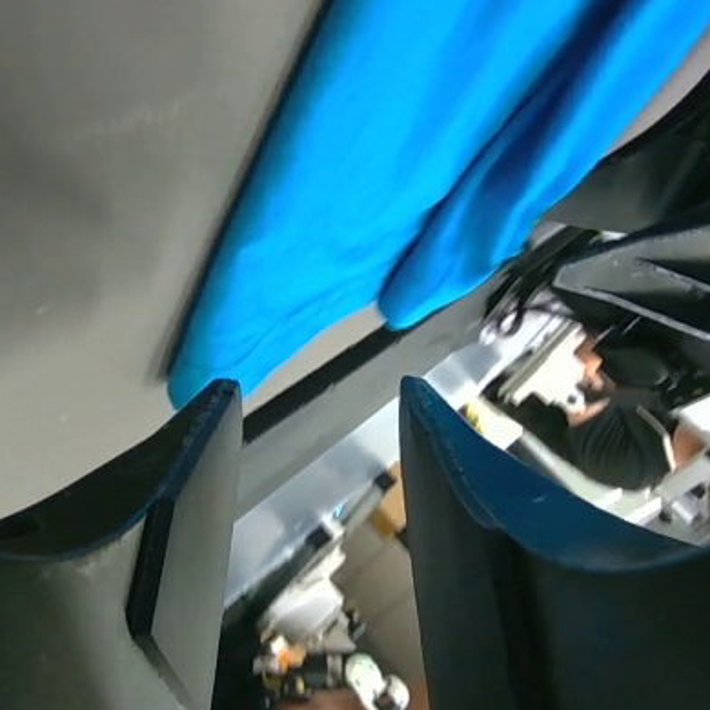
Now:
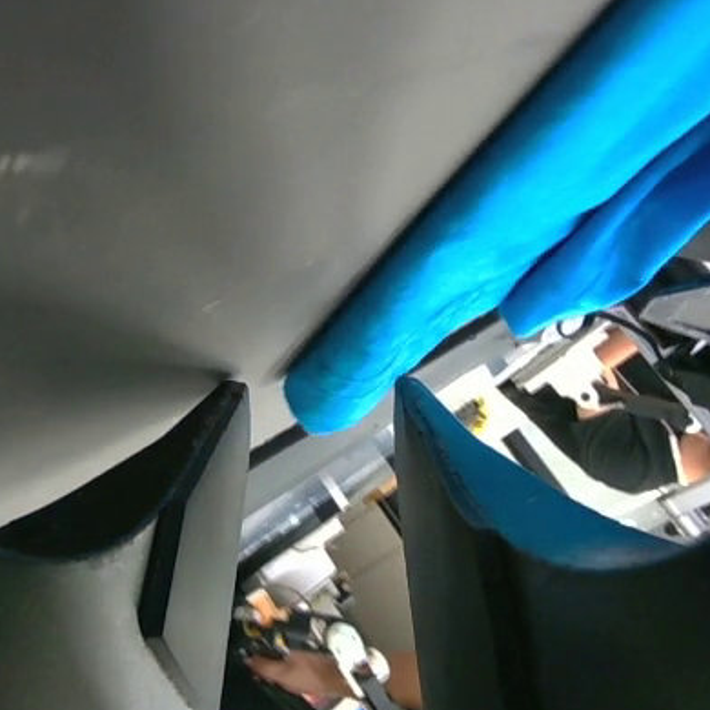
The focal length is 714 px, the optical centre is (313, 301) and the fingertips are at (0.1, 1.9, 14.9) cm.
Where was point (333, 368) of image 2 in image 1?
[193, 362]
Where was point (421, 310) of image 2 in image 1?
[264, 306]
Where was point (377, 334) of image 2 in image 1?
[219, 326]
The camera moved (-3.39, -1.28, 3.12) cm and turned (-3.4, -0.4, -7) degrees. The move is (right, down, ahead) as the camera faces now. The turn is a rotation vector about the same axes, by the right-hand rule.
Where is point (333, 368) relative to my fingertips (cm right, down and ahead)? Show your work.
Match in image 1: (193, 362)
Lens distortion: small
With the camera's turn undone = (193, 362) rotated by (3.4, 0.4, 7) degrees = (194, 305)
Disparity in x = 194 − 333 = -139 px
Pixels from centre = 194 − 313 = -119 px
Depth = (focal length × move right − pixels from centre × move ahead) / disparity = (714 × (-3.39) − (-119) × 3.12) / (-139) = (-2420.46 − (-371.28)) / (-139) = -2049.18 / (-139) = 14.7 cm
Right of the camera = (x − centre x) × depth / focal length = (333 − 313) × 14.7 / 714 = 0.4 cm
Down from the camera = (y − centre y) × depth / focal length = (368 − 301) × 14.7 / 714 = 1.4 cm
From the fingertips = (right, down, depth) − fingertips = (0.4, 1.4, 14.7) − (0.1, 1.9, 14.9) = (0.3, -0.5, -0.2) cm
Between the fingers? yes
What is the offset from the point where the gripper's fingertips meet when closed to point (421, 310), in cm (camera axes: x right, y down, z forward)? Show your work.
Match in image 1: (264, 306)
Lens distortion: small
With the camera's turn undone = (264, 306) rotated by (3.4, 0.4, 7) degrees = (271, 258)
Disparity in x = 271 − 421 = -150 px
Pixels from centre = 271 − 313 = -42 px
Depth = (focal length × move right − pixels from centre × move ahead) / disparity = (714 × (-3.39) − (-42) × 3.12) / (-150) = (-2420.46 − (-131.04)) / (-150) = -2289.42 / (-150) = 15.3 cm
Right of the camera = (x − centre x) × depth / focal length = (421 − 313) × 15.3 / 714 = 2.3 cm
Down from the camera = (y − centre y) × depth / focal length = (310 − 301) × 15.3 / 714 = 0.2 cm
From the fingertips = (right, down, depth) − fingertips = (2.3, 0.2, 15.3) − (0.1, 1.9, 14.9) = (2.2, -1.7, 0.4) cm
Between the fingers? no
